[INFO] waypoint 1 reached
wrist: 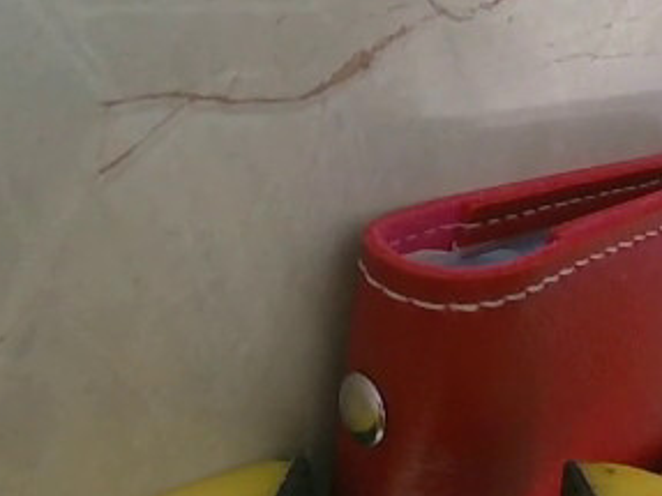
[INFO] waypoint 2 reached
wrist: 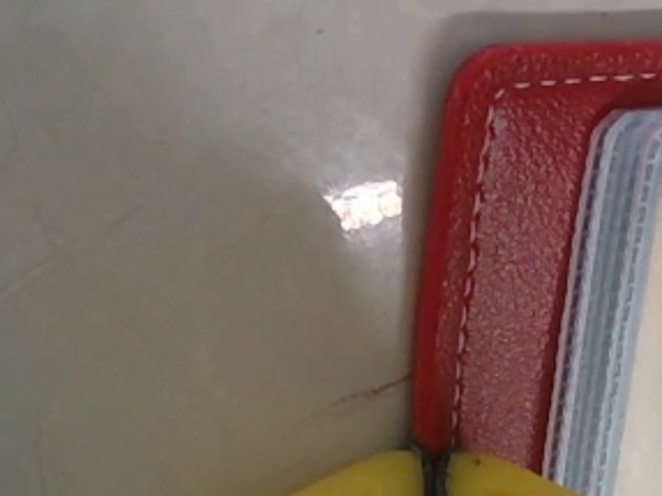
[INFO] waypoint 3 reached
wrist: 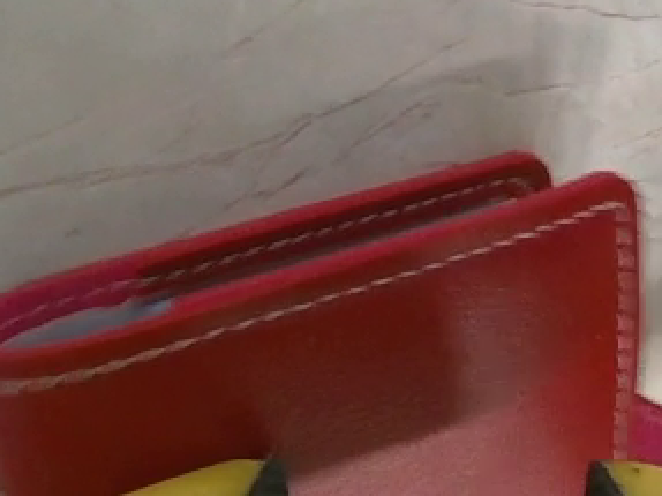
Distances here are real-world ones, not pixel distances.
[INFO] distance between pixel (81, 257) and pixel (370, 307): 3.1 cm.
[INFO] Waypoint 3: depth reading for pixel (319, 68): 10.3 cm.
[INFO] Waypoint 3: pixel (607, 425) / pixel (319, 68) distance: 5.9 cm.
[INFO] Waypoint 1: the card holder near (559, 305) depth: 8.7 cm.
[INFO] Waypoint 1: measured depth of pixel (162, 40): 6.6 cm.
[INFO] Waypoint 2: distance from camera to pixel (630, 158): 8.4 cm.
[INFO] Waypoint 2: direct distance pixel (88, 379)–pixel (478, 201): 3.6 cm.
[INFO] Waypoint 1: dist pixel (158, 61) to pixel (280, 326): 3.0 cm.
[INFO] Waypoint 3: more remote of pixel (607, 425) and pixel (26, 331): Pixel (607, 425).
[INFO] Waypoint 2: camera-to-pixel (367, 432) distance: 9.1 cm.
